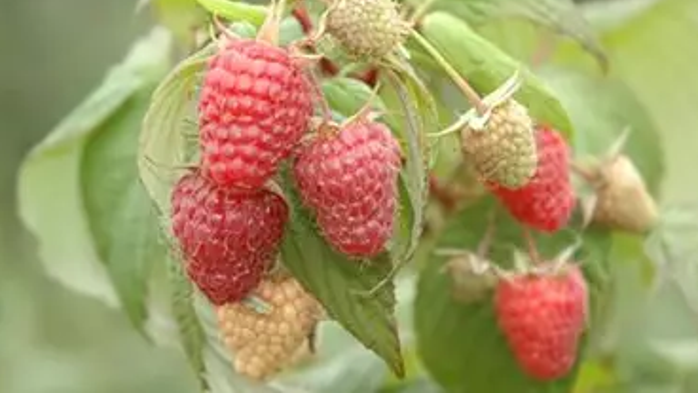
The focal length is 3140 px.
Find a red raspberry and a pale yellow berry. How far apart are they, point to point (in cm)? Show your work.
Red raspberry: at (251, 112), depth: about 48.9 cm
Pale yellow berry: at (270, 327), depth: about 53.8 cm
Gap across the image: about 3.6 cm
Depth gap = 53.8 - 48.9 = 4.9 cm
Total distance = sqrt(gap across the image^2 + depth gap^2) = sqrt(3.6^2 + 4.9^2) = 6.1 cm
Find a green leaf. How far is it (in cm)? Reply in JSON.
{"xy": [67, 171], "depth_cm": 67.4}
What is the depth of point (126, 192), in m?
0.602
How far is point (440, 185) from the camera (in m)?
0.615
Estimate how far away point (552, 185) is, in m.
0.565
